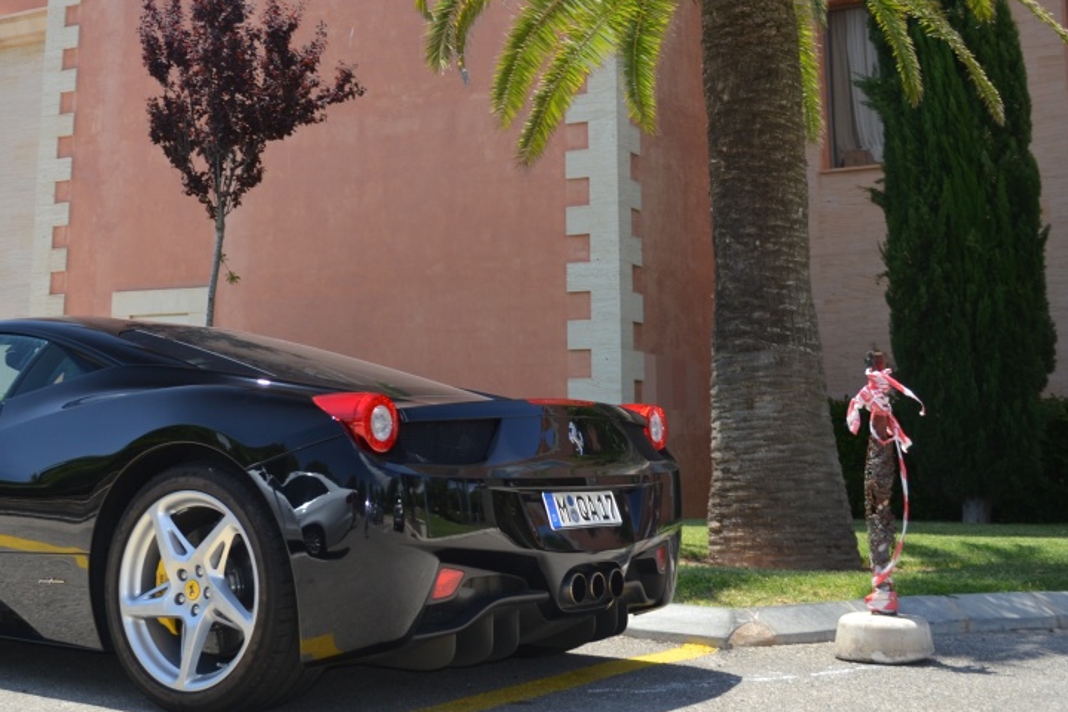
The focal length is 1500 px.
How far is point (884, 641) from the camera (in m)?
5.22
